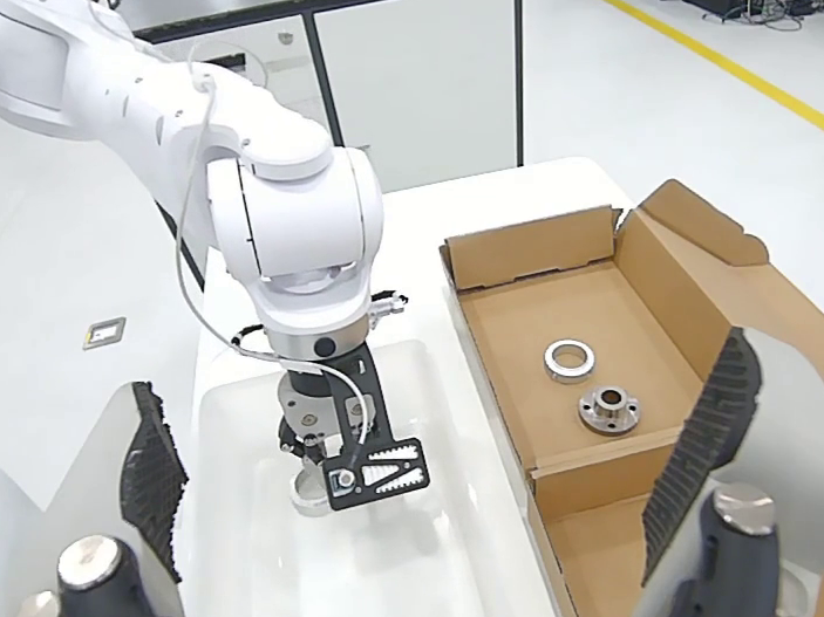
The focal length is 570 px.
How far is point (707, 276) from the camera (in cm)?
60.8
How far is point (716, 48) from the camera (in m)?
2.825
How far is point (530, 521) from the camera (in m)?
0.448
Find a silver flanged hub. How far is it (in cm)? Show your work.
Pixel: (610, 411)
Edge pixels: (579, 409), (639, 409)
Size in the image = 639 - 579 = 60 px
Physical size: about 5.6 cm
Depth = focal length * physical size / size in the image = 570 * 5.6 / 60 = 53.2 cm
